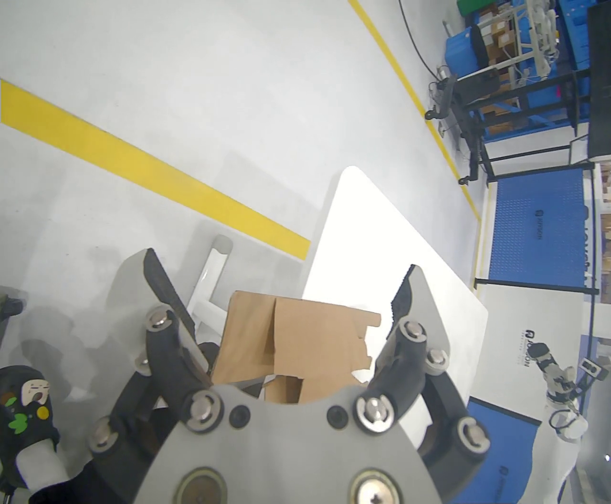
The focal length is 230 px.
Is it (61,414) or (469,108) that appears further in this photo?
(469,108)

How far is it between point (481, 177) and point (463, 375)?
136.04 inches

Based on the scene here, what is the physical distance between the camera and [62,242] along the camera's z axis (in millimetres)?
554

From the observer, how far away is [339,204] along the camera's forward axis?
0.274 meters

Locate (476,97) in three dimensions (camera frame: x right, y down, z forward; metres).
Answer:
(1.541, -1.321, 1.774)

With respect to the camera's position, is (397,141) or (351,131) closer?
(351,131)

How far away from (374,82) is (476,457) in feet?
5.912

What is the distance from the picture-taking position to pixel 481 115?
2.205m

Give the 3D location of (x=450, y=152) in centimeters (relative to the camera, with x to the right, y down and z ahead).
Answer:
(158.7, -103.2, 221.1)

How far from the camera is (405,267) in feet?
1.257

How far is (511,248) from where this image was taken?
2745 millimetres

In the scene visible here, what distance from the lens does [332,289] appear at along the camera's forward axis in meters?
0.272

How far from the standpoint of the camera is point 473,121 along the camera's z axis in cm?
209.4

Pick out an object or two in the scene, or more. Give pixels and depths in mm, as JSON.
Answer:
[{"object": "bench", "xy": [362, 215], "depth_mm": 300}, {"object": "carton", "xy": [296, 339], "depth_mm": 230}]

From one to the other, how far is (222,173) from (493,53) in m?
3.557

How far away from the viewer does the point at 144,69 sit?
0.645m

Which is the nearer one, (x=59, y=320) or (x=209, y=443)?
(x=209, y=443)

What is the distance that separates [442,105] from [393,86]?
57.5cm
